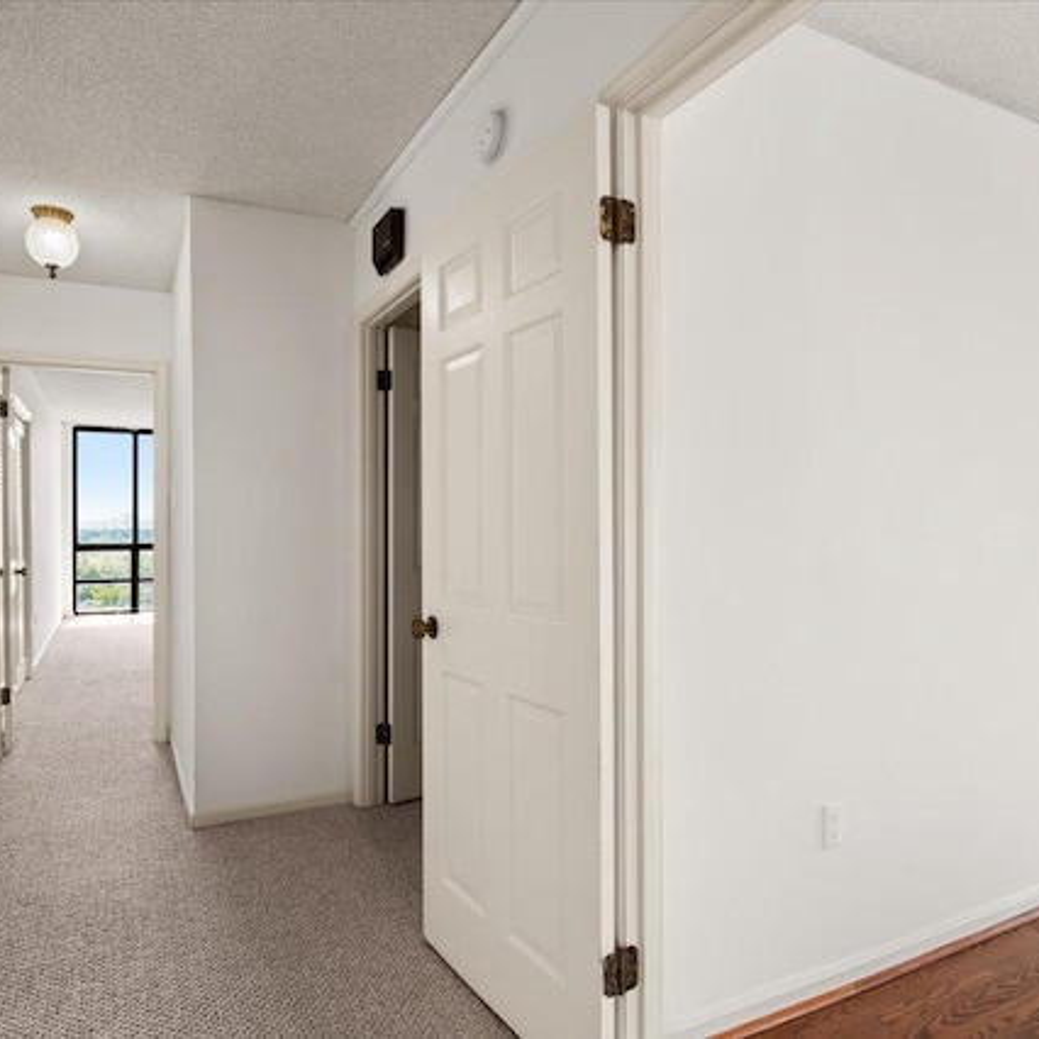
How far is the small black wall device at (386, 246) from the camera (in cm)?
280.9
